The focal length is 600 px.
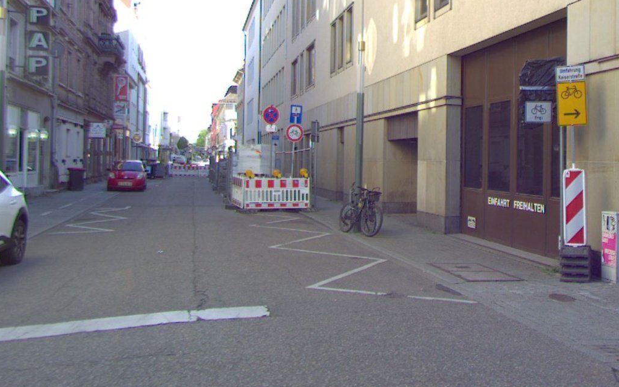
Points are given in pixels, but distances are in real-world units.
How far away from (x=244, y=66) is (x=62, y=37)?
1515 inches

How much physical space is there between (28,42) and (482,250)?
1706 centimetres

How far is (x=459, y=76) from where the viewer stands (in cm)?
1379

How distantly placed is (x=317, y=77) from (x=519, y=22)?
18.4 metres

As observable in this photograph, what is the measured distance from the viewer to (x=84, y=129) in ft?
122

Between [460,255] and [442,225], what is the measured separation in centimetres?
378

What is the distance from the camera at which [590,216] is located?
8.37m

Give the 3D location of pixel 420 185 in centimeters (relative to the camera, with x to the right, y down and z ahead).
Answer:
(289, -17, 1523)

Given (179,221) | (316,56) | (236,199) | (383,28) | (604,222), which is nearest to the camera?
(604,222)

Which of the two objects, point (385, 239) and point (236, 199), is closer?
point (385, 239)

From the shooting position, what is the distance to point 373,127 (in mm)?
19336

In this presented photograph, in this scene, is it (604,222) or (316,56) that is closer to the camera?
(604,222)

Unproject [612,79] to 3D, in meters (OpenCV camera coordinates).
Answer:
(4.25, -1.53, 7.79)

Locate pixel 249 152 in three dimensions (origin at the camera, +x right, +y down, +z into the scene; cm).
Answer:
(-204, -140, 2168)

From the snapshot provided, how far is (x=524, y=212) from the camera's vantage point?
1104 centimetres

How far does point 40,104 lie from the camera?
2656 centimetres

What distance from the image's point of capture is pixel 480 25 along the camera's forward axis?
38.5 feet

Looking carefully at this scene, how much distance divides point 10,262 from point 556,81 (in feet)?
28.6

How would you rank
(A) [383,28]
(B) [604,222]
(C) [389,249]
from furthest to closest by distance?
(A) [383,28] → (C) [389,249] → (B) [604,222]

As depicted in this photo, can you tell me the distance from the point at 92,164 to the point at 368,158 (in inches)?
1006

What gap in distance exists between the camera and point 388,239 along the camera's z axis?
12.0 m

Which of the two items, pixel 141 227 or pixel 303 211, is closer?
pixel 141 227

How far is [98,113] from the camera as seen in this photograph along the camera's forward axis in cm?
4200
